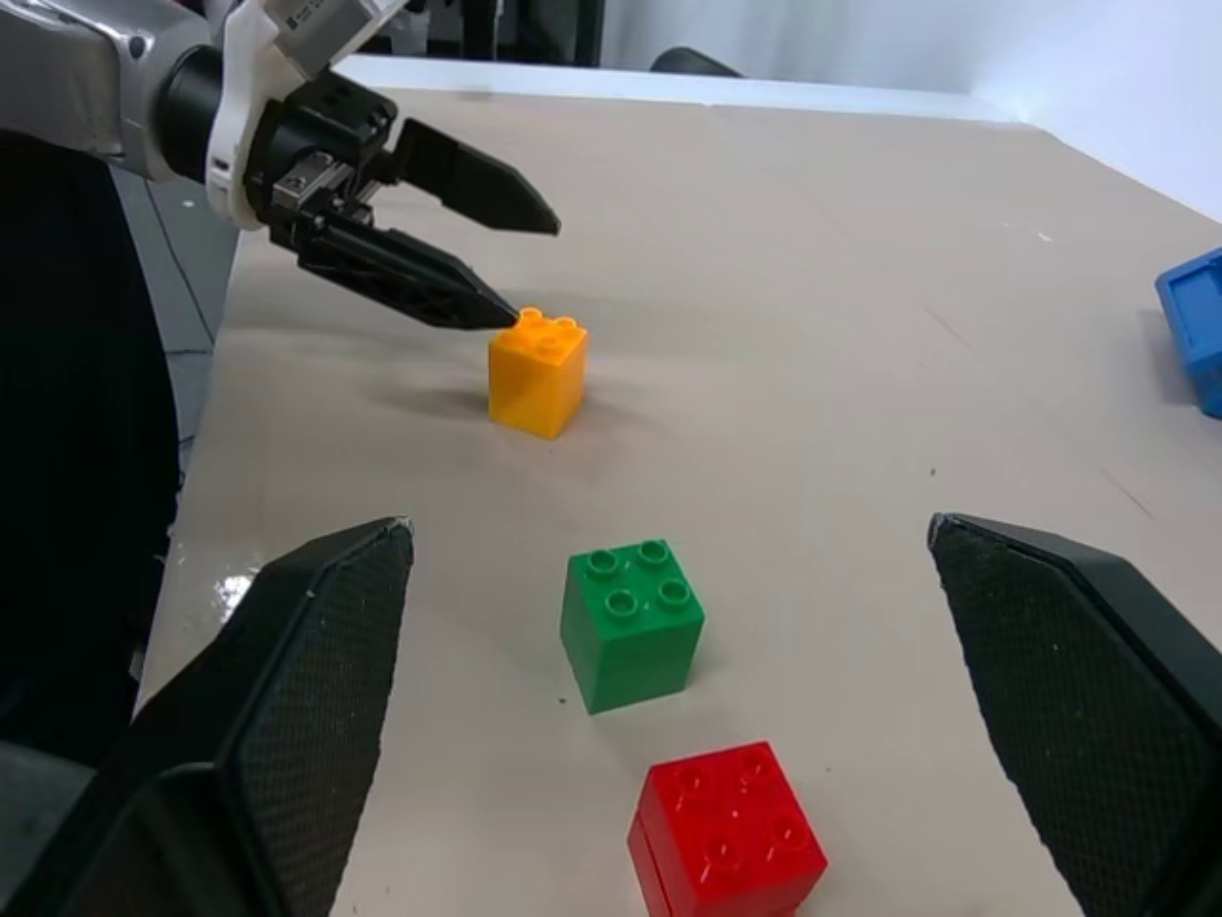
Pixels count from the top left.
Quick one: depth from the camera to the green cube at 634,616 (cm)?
19.6 cm
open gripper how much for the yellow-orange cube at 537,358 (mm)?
37 mm
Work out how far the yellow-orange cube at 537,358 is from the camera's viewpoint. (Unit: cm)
27.7 cm
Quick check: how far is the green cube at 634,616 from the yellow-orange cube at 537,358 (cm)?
11.7 cm
